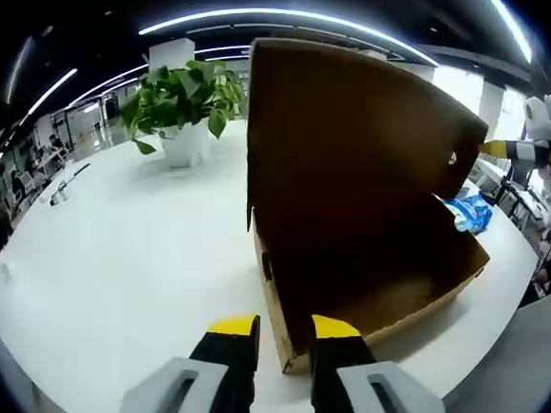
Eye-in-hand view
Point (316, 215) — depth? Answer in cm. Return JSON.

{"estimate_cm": 21.4}

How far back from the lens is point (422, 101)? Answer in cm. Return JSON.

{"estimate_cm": 13.8}

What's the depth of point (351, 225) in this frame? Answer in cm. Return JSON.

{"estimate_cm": 24.1}

